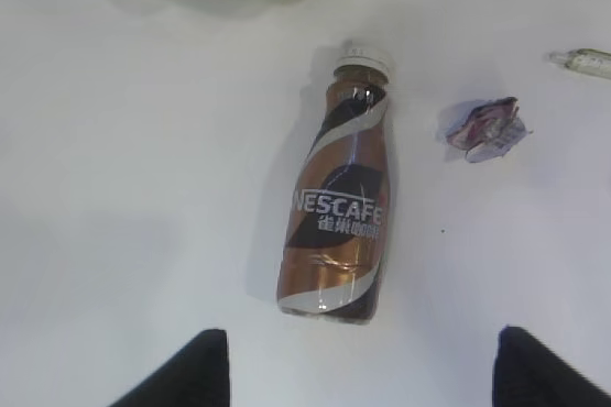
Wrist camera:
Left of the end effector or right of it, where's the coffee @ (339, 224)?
left
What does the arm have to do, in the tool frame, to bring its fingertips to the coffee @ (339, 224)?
left by 0.4 inches; down by 1.3 inches; forward by 6.7 inches
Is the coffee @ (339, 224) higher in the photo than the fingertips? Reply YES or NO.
YES
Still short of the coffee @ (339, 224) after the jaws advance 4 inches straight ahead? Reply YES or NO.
YES
